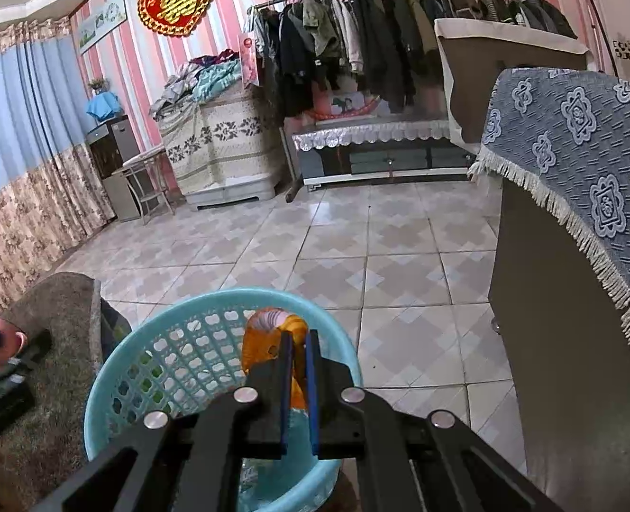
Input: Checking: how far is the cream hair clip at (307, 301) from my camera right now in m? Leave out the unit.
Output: Not in the image.
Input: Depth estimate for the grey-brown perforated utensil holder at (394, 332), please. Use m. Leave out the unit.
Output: No grey-brown perforated utensil holder in this image.
Input: Point to a tiled floor.
Output: (343, 244)
Input: Point to the orange snack wrapper.
Output: (264, 344)
